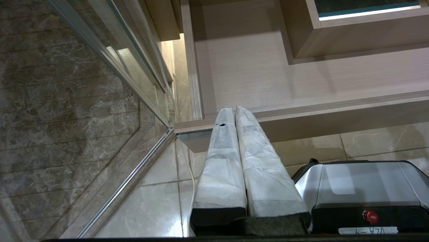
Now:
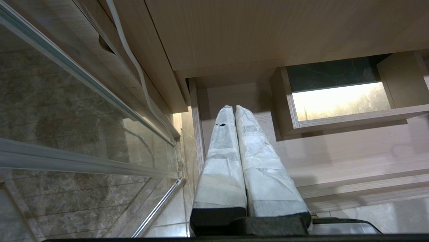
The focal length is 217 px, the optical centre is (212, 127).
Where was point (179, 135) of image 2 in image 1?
[171, 80]
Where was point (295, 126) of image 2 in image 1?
[315, 27]
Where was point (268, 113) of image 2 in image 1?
[277, 32]
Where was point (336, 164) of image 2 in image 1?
[364, 90]
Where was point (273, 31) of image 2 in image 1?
out of view
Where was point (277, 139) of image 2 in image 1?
[290, 63]
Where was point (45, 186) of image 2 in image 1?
[12, 140]
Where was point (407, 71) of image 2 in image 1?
out of view
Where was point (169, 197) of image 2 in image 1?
[158, 150]
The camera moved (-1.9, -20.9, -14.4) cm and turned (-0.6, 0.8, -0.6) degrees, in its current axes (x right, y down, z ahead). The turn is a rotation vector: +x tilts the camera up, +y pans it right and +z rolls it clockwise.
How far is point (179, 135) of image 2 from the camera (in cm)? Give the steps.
In image 1: (171, 80)
Lens distortion: small
Without the rotation = (171, 80) rotated by (0.6, -0.8, 0.6) degrees = (168, 77)
Parallax in y = 77 - 135 = -58 px
Pixels from centre = 77 - 127 = -50 px
Depth = (focal length * move down - pixels from centre * move ahead) / parallax = (217 * (-20.9) - (-50) * (-14.4)) / (-58) = (-4535.3 - 720) / (-58) = -5255.3 / (-58) = 90.6 cm
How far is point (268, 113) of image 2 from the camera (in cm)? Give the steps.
In image 1: (277, 32)
Lens distortion: small
Without the rotation = (277, 32) rotated by (0.6, -0.8, 0.6) degrees = (275, 30)
Parallax in y = 30 - 113 = -83 px
Pixels from centre = 30 - 127 = -97 px
Depth = (focal length * move down - pixels from centre * move ahead) / parallax = (217 * (-20.9) - (-97) * (-14.4)) / (-83) = (-4535.3 - 1396.8) / (-83) = -5932.1 / (-83) = 71.5 cm
